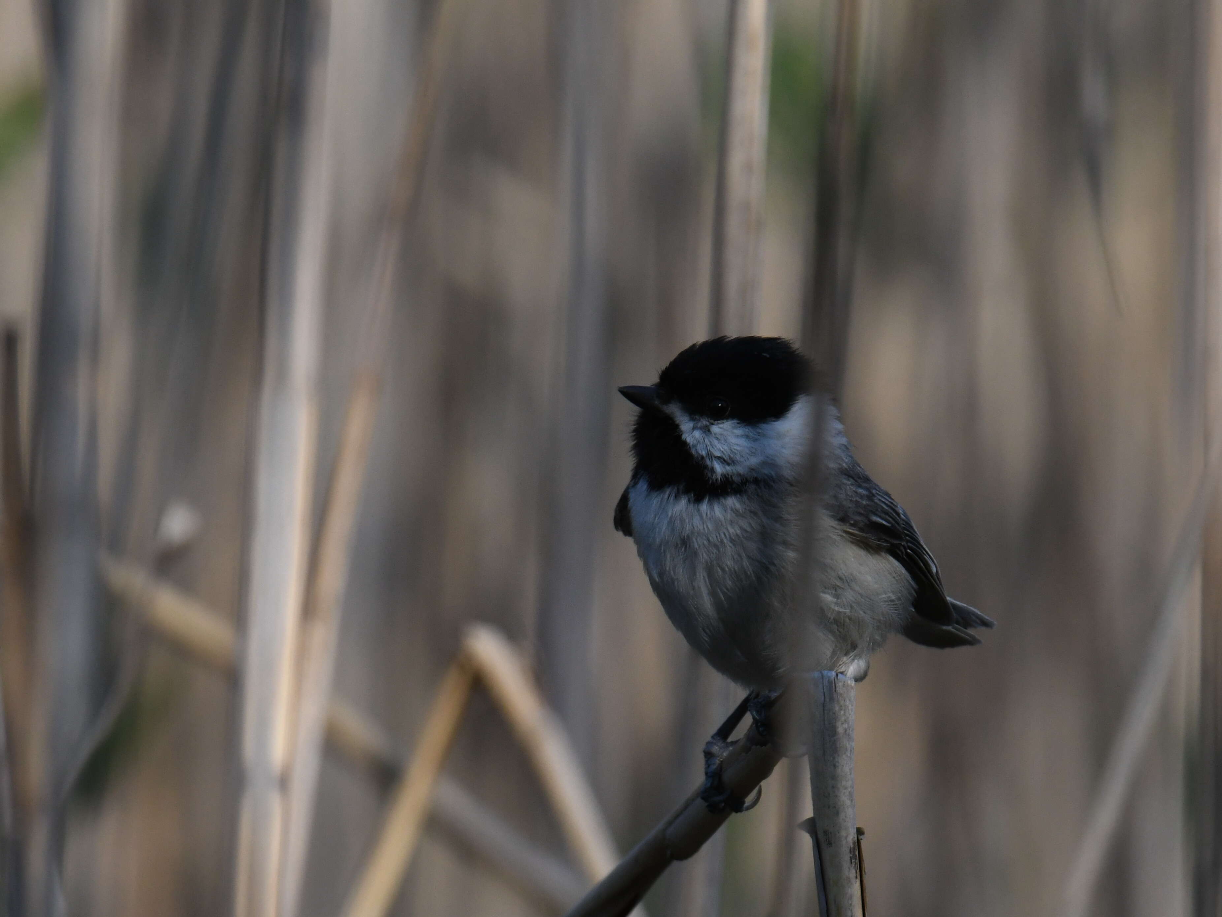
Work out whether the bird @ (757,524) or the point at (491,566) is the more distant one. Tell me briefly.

The point at (491,566) is the farther one.

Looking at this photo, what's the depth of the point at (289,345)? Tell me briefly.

Approximately 12.5 in.

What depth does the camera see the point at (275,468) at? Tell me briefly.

Around 12.5 in.

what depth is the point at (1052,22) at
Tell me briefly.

Roughly 17.9 in from the viewpoint.

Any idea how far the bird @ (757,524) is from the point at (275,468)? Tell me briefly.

Around 3.4 in.

